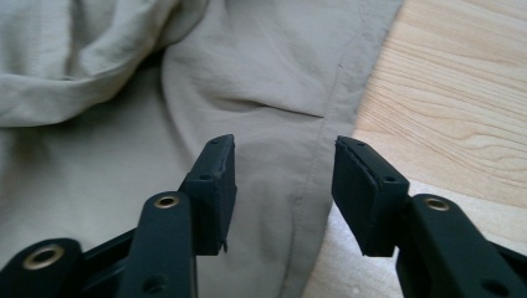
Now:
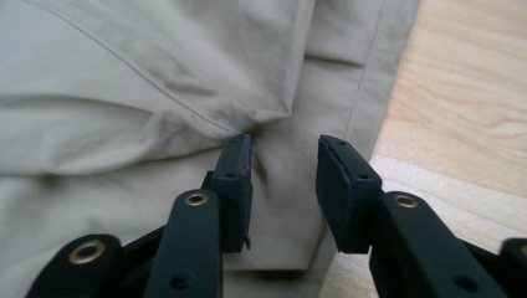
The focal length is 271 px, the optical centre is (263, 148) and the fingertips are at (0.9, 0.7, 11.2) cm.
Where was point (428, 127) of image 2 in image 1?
[406, 139]
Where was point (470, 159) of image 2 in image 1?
[444, 168]
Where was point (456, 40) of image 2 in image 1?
[428, 63]
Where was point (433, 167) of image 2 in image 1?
[410, 174]
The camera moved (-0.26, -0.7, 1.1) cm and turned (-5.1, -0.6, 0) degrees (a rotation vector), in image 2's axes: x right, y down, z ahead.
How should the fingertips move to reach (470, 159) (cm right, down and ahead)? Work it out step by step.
Same point in image 1: (444, 168)
Lens distortion: small
With the camera's turn undone = (444, 168) rotated by (5.1, 0.6, 0) degrees = (448, 144)
Shift in x = 448 - 470 = -22 px
Pixels from centre = 448 - 263 = 185 px
Depth = (focal length · move right - pixels from centre · move ahead) / shift = (271 · (-0.26) - 185 · 1.1) / (-22) = (-70.46 - 203.5) / (-22) = -273.96 / (-22) = 12.5 cm
Right of the camera ≈ 9.7 cm
Down from the camera ≈ 0.5 cm
From the fingertips = (right, down, depth) - fingertips = (9.7, 0.5, 12.5) - (0.9, 0.7, 11.2) = (8.8, -0.2, 1.3) cm
Between the fingers? no
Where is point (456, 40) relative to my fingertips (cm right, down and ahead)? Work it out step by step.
Same point in image 1: (428, 63)
Lens distortion: small, but the point shifts too little to triangulate reliably
Depth by eye ≈ 15.2 cm
Right of the camera ≈ 11.0 cm
Down from the camera ≈ -6.2 cm
From the fingertips = (right, down, depth) - fingertips = (11.0, -6.2, 15.2) - (0.9, 0.7, 11.2) = (10.1, -6.9, 4.0) cm
Between the fingers? no
